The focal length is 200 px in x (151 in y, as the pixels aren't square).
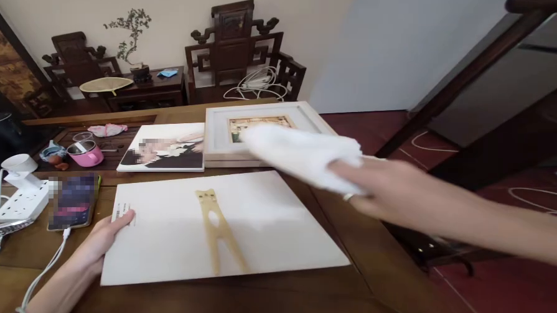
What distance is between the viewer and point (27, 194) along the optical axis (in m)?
0.231

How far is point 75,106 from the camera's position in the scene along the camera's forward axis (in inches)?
43.87

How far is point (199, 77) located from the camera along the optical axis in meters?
1.361

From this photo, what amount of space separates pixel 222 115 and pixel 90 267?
50.5 cm

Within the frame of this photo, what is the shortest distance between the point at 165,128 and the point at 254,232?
1.455 ft

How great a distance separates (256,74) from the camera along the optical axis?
141.1cm

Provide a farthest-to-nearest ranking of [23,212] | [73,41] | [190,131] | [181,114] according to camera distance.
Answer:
1. [73,41]
2. [181,114]
3. [190,131]
4. [23,212]

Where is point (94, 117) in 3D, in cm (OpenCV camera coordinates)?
(-66.6, -21.9, 58.0)

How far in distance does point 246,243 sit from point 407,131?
770 mm

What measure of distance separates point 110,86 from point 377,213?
4.147ft

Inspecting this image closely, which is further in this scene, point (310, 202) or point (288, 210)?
point (310, 202)

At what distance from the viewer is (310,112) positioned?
58.4cm

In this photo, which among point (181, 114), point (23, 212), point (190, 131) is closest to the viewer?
point (23, 212)

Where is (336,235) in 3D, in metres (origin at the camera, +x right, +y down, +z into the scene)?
(0.077, 0.157, 0.376)

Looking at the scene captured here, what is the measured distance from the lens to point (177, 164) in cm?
40.6

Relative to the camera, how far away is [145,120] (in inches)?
23.37

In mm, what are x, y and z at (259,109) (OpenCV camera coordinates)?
(-47, -174, 613)

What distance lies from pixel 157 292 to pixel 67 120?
844mm

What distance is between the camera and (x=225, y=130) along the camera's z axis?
0.485 m

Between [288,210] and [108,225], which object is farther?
[288,210]

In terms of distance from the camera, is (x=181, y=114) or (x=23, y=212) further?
(x=181, y=114)

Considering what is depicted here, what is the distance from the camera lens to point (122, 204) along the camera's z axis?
0.843ft

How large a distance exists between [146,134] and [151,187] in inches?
10.88
